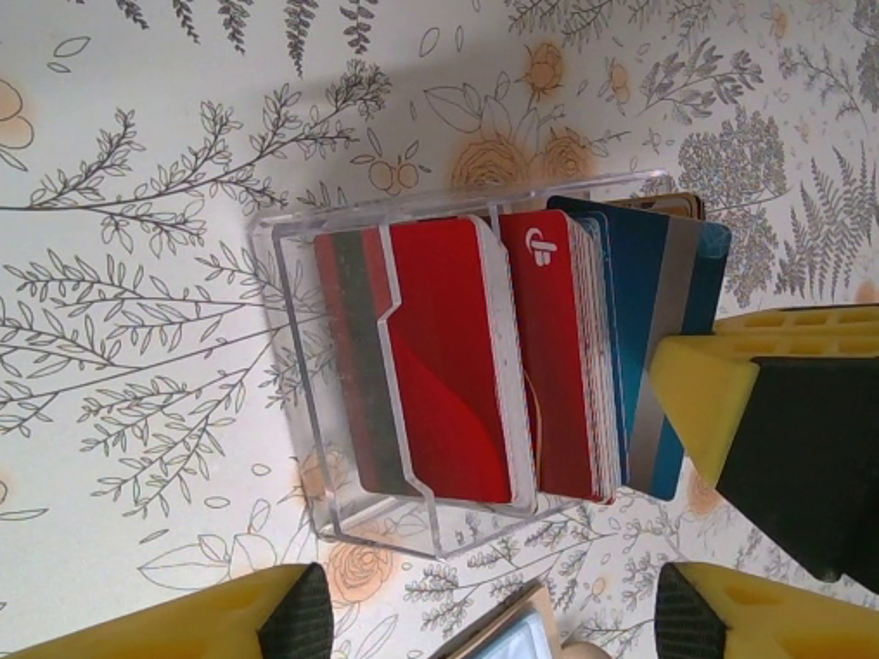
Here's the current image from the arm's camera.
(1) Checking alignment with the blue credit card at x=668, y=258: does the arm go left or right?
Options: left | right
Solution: right
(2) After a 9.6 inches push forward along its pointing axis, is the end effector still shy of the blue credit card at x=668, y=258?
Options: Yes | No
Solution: No
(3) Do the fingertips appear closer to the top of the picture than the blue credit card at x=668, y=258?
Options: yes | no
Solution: no
